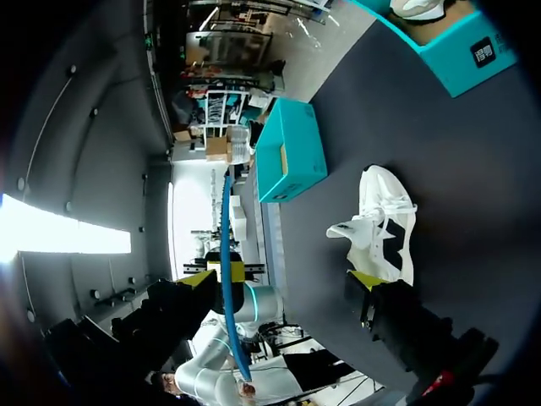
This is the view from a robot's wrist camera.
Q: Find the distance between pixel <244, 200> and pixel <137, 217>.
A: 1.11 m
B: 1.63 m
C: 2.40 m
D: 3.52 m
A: D
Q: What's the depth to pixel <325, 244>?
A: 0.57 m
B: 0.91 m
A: A
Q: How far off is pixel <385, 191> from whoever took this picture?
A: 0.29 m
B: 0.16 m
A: A
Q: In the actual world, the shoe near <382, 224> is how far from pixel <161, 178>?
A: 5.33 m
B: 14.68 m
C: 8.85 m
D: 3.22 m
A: A
